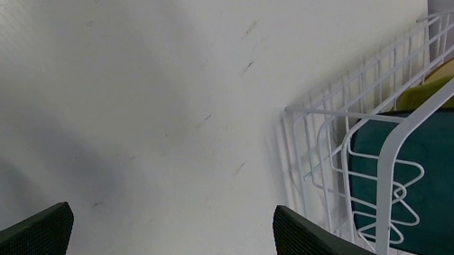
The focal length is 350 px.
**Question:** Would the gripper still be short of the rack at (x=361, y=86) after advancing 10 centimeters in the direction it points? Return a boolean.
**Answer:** true

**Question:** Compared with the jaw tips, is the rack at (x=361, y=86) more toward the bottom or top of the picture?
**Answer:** top

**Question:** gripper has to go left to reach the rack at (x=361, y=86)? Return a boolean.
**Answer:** false

